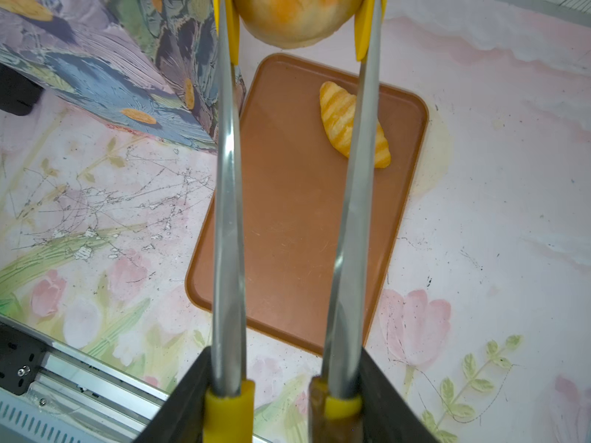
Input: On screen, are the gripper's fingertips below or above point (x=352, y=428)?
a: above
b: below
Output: a
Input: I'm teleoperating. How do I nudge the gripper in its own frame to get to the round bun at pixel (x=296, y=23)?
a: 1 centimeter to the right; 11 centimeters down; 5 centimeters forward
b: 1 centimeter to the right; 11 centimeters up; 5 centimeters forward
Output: b
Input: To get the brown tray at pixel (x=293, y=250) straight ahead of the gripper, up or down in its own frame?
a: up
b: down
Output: b
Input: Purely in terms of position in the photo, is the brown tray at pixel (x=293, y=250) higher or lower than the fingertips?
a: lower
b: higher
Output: b
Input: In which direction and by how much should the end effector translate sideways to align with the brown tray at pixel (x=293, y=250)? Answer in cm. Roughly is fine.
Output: 2 centimeters to the right
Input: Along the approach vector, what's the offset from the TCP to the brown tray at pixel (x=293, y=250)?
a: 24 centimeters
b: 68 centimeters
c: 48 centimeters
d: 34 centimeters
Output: a
